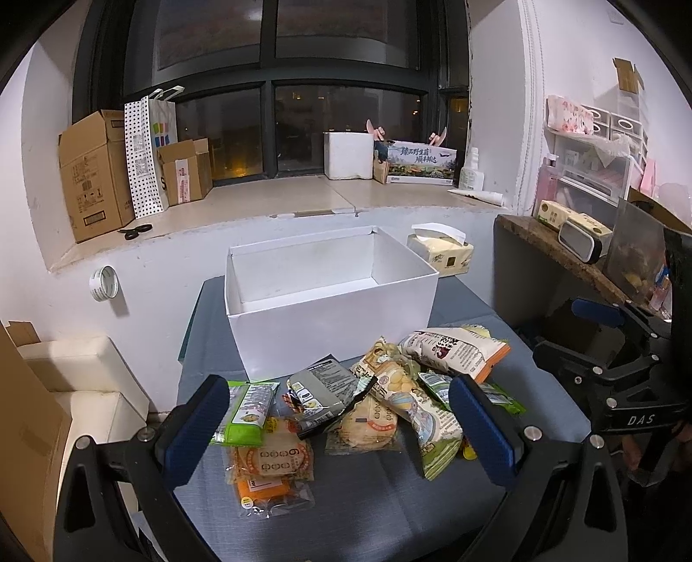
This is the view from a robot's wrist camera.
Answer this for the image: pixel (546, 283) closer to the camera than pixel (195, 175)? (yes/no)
No.
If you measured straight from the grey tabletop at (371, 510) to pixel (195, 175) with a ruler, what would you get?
92.5cm.
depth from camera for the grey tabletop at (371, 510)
19.2cm.
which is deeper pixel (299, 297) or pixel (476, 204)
Pixel (476, 204).
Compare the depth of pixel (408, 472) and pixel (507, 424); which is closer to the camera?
Pixel (507, 424).
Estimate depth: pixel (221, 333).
41.4cm.
